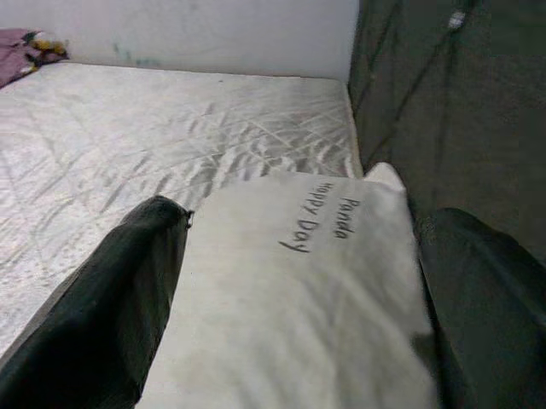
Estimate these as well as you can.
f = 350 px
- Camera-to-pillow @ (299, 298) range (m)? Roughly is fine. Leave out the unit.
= 0.32
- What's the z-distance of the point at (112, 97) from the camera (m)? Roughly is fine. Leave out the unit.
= 1.07
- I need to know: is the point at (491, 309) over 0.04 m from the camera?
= Yes
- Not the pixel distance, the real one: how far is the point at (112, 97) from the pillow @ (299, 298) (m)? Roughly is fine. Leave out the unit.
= 1.00
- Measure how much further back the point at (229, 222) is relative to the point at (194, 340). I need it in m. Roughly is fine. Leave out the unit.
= 0.13
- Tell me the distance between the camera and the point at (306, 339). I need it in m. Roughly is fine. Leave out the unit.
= 0.29
